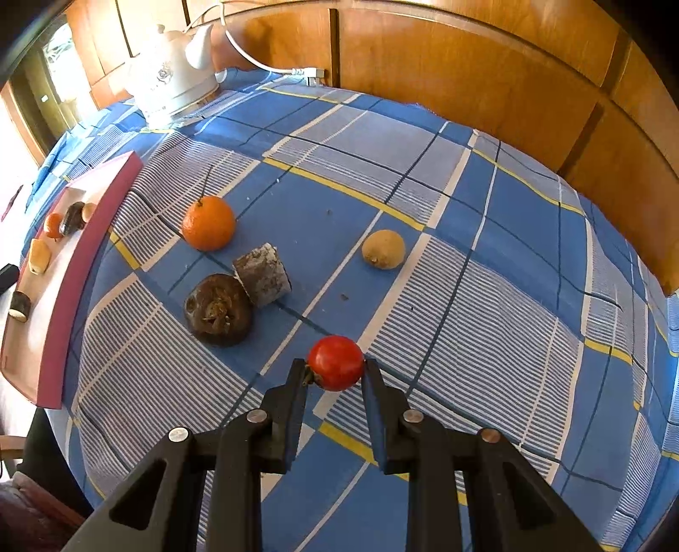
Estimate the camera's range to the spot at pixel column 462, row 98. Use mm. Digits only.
252
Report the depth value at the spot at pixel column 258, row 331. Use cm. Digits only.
15.5
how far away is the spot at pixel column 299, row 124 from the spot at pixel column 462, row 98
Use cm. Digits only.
23.1
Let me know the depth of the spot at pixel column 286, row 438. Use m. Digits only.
0.070
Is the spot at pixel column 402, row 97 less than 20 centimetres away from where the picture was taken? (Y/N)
N.
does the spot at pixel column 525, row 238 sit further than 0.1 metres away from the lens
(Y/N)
Y.
